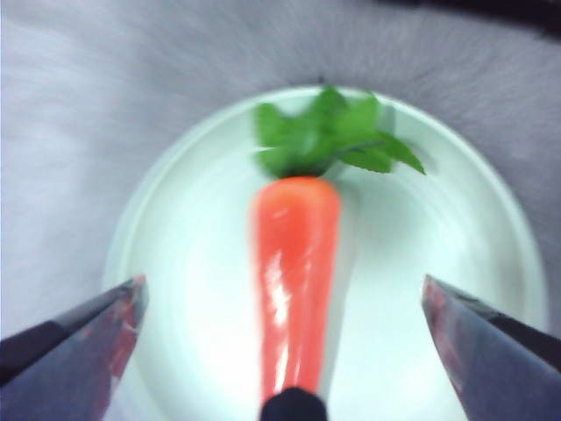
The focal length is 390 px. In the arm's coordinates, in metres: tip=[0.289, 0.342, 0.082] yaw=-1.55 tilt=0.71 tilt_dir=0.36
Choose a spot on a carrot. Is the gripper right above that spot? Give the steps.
Carrot: at (296, 262)
Spot straight below the gripper: (324, 299)
Gap right in the picture: about -0.006 m
Gap up in the picture: about 0.013 m
Picture right, in the arm's axes = (cos(yaw), sin(yaw)) = (cos(-1.55), sin(-1.55)) = (0.021, -1.000)
Picture up, in the arm's axes = (-sin(yaw), cos(yaw)) = (1.000, 0.021)
Move = gap right * picture right + gap up * picture up = -0.006 * (0.021, -1.000) + 0.013 * (1.000, 0.021) = (0.013, 0.006) m
Target = tip + move = (0.289, 0.342) + (0.013, 0.006) = (0.302, 0.348) m
Distance to move = sqrt(0.013^2 + 0.006^2) = 0.014 m
Lined up (within 0.02 m)? 0.014 < 0.02, so yes
